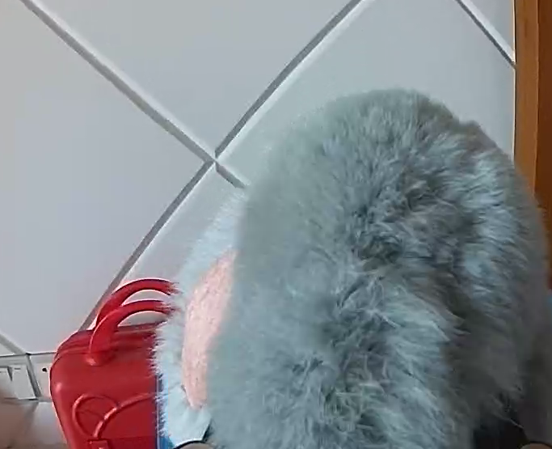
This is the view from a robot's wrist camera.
1. Say which is nearer to the lens: the point at (401, 159) or the point at (435, 88).
the point at (401, 159)
2. Say which is nearer to the lens: the point at (372, 410) or the point at (218, 73).
the point at (372, 410)
3. does the camera sit more than 1200 millimeters from the point at (359, 12)
Answer yes or no.
no
4. From this vantage point, how far off is the point at (537, 146)? Roughly is fine.
606 millimeters
5. Find the depth of the point at (171, 38). Roughly is fine.
618 millimeters
6. Calculate the distance from the point at (401, 159) to the point at (435, 88). Roughly is fine.
660 millimeters
